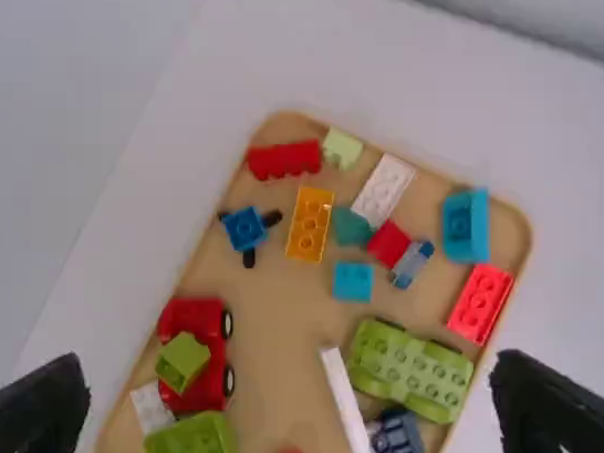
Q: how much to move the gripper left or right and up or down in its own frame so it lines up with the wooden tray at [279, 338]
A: It's 0.9 cm left and 19.5 cm down.
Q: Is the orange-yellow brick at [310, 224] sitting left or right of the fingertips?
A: Right.
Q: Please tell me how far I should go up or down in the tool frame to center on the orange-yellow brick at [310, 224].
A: You'd move 10.0 cm down.
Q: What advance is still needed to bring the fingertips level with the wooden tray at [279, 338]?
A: 23.2 cm from the fingertips.
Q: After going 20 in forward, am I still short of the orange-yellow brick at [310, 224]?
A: No.
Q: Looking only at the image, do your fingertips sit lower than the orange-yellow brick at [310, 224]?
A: Yes.
